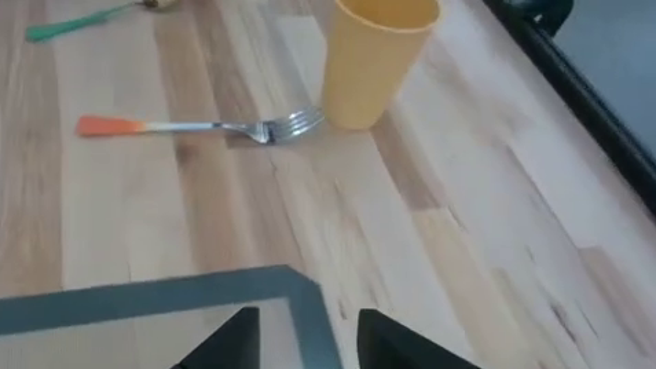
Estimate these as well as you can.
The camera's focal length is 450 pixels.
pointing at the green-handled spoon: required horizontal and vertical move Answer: left by 23 centimeters, then up by 10 centimeters
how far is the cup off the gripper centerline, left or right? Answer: right by 7 centimeters
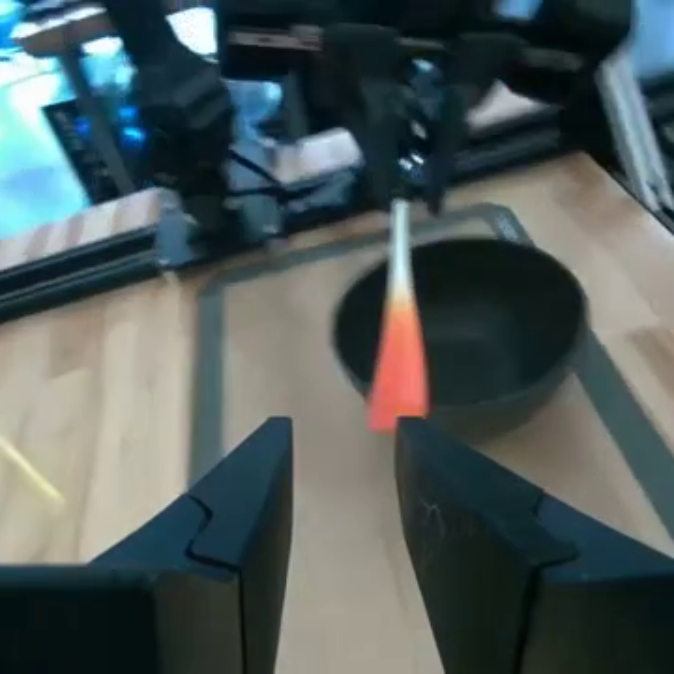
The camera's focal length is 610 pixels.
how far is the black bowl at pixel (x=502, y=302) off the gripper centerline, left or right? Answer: right by 13 centimeters
